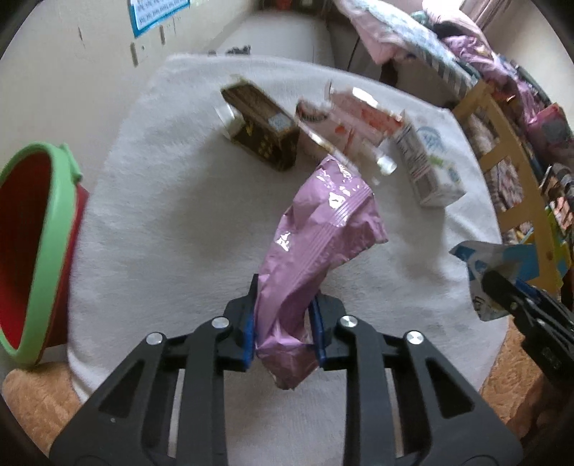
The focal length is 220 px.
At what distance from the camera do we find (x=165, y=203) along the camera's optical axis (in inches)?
6.11

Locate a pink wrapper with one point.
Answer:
(323, 229)

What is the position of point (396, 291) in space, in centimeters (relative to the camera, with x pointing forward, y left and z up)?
(16.5, -9.4, -5.7)

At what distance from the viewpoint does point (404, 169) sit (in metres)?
0.218

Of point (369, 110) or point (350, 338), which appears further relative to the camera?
point (369, 110)

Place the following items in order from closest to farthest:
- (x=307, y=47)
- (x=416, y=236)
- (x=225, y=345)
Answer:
(x=225, y=345), (x=416, y=236), (x=307, y=47)

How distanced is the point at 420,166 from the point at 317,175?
14.6cm

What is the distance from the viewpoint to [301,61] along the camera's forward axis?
1.014 m

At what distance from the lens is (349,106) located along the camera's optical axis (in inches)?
7.97

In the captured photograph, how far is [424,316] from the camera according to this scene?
16.1 centimetres

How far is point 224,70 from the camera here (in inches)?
8.79

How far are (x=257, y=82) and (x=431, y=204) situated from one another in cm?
24.2

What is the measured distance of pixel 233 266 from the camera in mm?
150

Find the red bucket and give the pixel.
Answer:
(32, 251)

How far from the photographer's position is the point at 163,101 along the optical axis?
0.626 feet

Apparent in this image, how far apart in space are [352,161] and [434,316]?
0.165 meters

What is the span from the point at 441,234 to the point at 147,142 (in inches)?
12.40

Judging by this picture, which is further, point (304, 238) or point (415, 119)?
point (415, 119)

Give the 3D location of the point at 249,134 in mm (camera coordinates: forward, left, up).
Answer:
(177, 31, 78)
